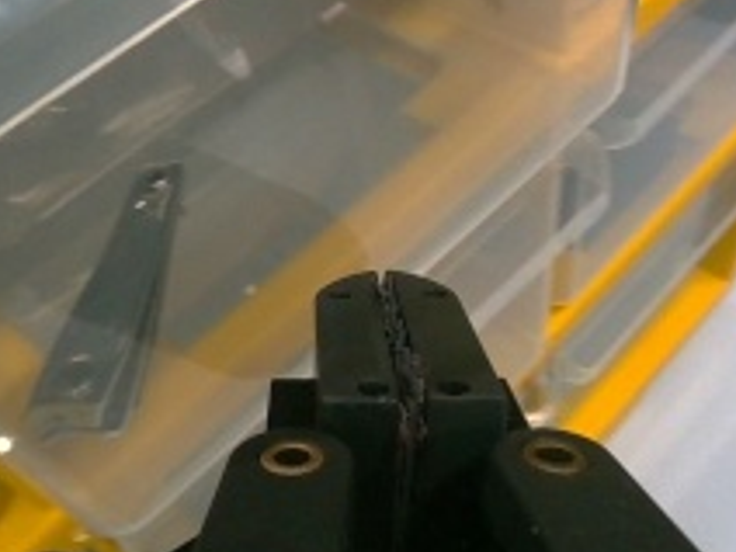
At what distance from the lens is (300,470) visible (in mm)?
71

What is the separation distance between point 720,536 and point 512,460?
0.264 m

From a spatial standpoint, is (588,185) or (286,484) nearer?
(286,484)

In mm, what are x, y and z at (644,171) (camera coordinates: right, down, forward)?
(77, -29, 221)

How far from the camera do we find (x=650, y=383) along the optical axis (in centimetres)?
32.4

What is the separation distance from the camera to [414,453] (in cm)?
8.1

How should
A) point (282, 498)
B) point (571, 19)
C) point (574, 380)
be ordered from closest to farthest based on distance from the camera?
point (282, 498) < point (571, 19) < point (574, 380)

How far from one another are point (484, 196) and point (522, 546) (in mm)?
85

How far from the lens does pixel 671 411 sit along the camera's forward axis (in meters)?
0.328

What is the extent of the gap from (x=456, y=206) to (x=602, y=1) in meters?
0.047

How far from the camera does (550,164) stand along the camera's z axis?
154 mm

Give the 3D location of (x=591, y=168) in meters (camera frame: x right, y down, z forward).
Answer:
(0.045, -0.022, 0.159)

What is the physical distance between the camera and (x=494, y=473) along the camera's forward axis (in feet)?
0.244

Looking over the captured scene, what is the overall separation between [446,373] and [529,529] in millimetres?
23

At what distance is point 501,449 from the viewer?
77 millimetres

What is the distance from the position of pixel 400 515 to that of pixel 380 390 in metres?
0.014

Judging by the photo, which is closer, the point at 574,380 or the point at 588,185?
the point at 588,185

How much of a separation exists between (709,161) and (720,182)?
0.48 inches

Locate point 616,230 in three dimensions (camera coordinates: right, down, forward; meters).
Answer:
(0.072, -0.013, 0.227)

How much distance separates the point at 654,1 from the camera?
0.161m

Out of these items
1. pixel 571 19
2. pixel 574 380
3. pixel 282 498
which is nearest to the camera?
pixel 282 498

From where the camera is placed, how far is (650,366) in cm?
31.6
